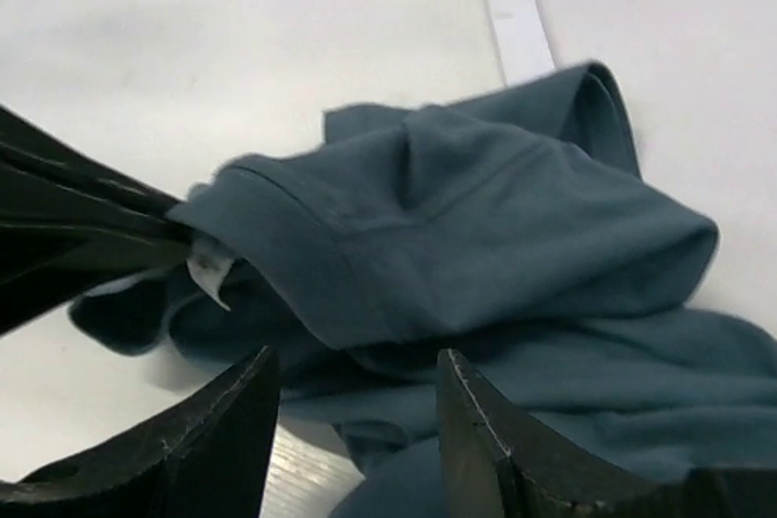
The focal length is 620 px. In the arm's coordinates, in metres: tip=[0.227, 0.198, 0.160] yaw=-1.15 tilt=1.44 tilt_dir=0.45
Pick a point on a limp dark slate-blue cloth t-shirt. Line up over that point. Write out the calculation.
Limp dark slate-blue cloth t-shirt: pixel (493, 226)
Where the gripper would land: (428, 460)
Offset right in the image ≈ 0.033 m
Offset up in the image ≈ 0.081 m
Image right, in the arm's axes = (cos(yaw), sin(yaw)) = (cos(-1.15), sin(-1.15)) = (0.408, -0.913)
Image up, in the arm's axes = (-sin(yaw), cos(yaw)) = (0.913, 0.408)
Move = offset right × image right + offset up × image up = 0.033 × (0.408, -0.913) + 0.081 × (0.913, 0.408) = (0.087, 0.003) m
Goal = tip + move = (0.227, 0.198) + (0.087, 0.003) = (0.314, 0.201) m
Distance to move = √(0.087² + 0.003²) = 0.087 m
Lined up already (within 0.02 m)? 0.087 ≥ 0.02, so no
